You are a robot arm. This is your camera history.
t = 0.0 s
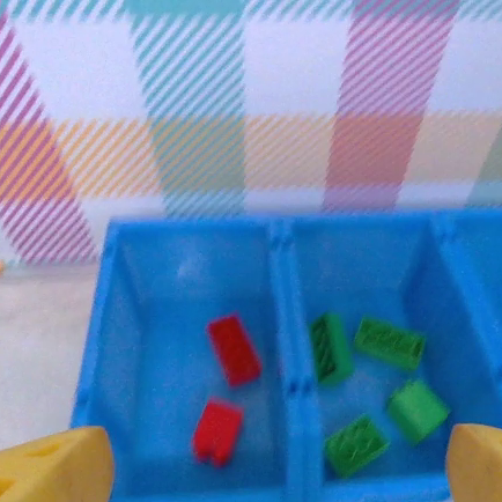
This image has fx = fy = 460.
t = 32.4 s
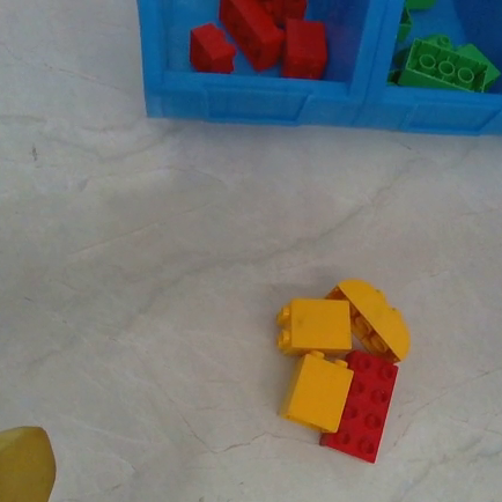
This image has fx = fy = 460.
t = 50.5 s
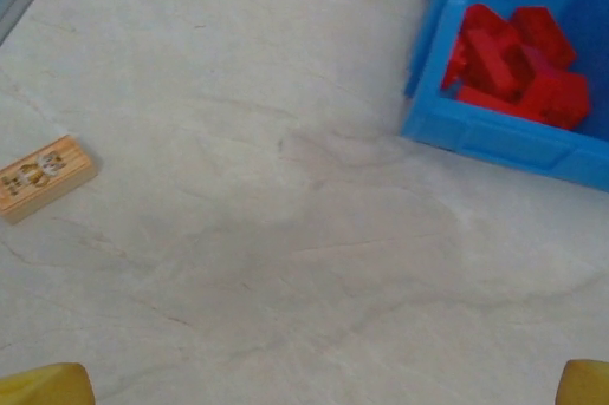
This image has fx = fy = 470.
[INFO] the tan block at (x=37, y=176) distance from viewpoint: 28 cm.
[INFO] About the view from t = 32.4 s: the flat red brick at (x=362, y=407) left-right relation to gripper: Right.
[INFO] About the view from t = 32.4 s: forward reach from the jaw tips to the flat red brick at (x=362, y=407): 15 cm.
